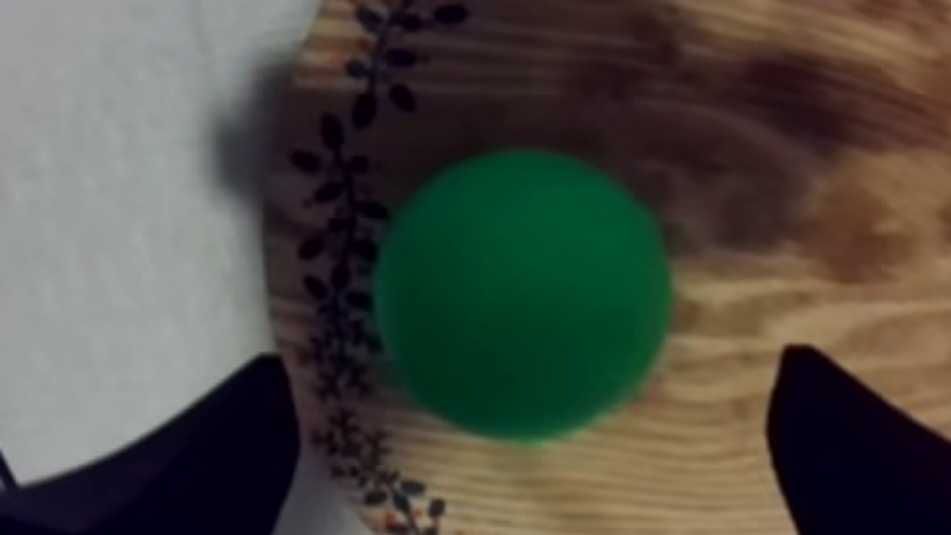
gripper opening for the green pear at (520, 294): 0.061 m
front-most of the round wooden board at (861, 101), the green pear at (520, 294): The green pear
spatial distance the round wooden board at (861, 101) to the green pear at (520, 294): 0.107 m
